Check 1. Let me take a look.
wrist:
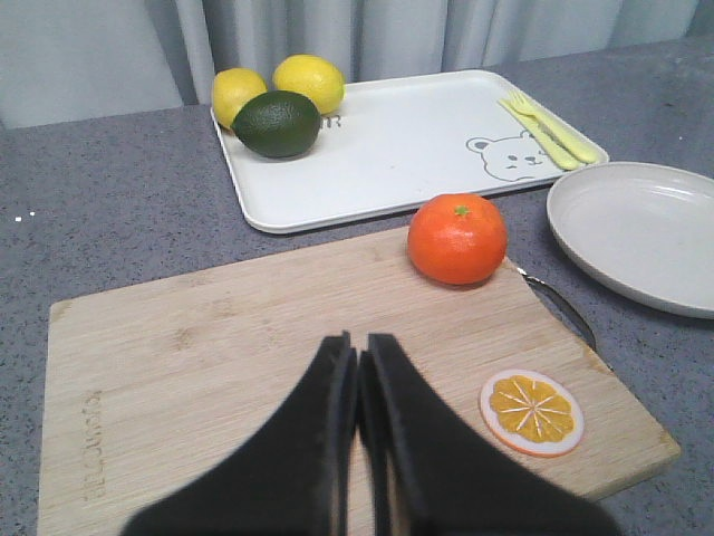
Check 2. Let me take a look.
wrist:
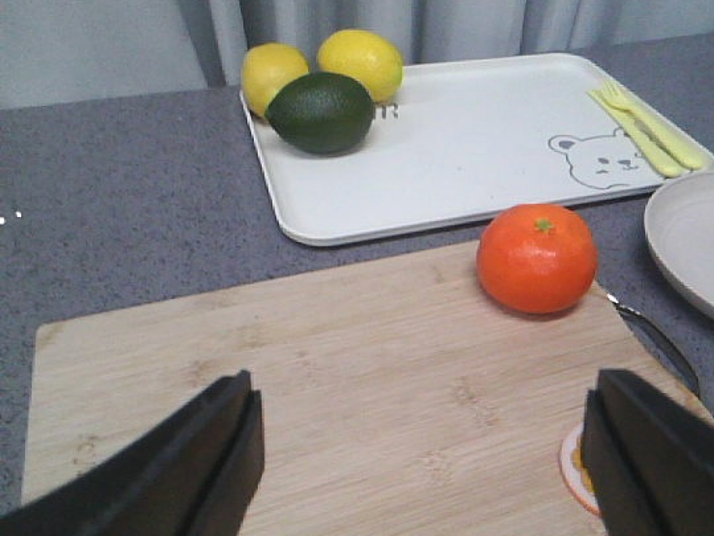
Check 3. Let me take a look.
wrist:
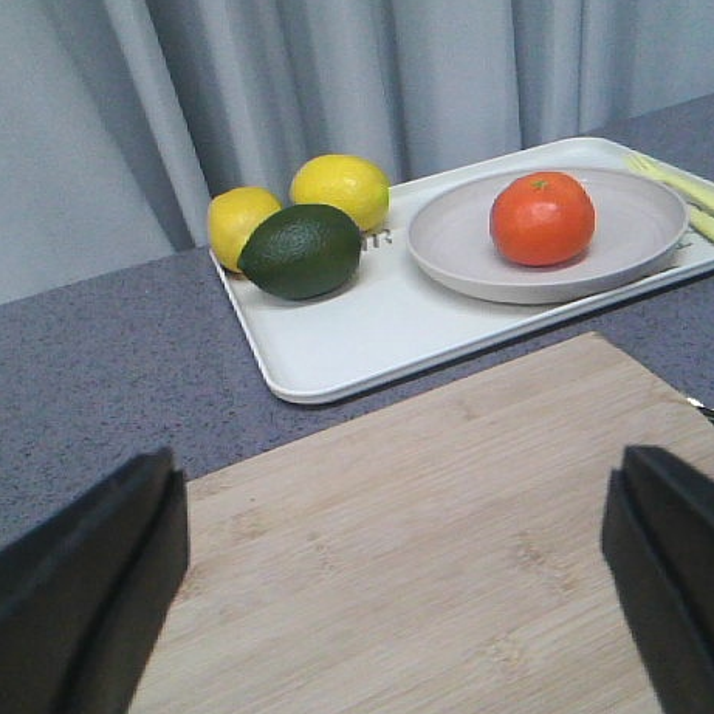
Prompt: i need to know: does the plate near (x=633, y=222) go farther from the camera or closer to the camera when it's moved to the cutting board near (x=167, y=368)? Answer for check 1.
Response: closer

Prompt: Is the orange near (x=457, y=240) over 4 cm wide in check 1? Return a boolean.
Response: true

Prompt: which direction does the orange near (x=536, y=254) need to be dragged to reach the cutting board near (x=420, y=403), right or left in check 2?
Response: left

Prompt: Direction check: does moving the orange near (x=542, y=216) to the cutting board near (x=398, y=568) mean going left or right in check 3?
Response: left

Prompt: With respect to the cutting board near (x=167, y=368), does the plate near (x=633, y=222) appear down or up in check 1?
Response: up

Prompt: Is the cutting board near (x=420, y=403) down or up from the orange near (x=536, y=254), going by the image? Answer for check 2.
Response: down

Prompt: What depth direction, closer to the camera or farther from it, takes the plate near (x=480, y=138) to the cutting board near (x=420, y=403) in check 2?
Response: closer

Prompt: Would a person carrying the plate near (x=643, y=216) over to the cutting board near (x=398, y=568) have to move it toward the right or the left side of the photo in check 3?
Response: left

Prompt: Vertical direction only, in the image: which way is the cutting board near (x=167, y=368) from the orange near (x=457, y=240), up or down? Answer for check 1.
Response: down

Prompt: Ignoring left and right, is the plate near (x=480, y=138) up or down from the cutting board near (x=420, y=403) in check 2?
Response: up

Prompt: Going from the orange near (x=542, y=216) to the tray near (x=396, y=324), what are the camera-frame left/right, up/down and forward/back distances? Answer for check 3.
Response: left 9.6 cm, then down 7.1 cm, then back 0.2 cm

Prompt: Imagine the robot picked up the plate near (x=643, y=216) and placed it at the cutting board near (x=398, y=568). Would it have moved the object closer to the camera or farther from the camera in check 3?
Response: closer

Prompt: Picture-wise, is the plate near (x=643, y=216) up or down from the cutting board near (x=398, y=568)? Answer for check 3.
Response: up

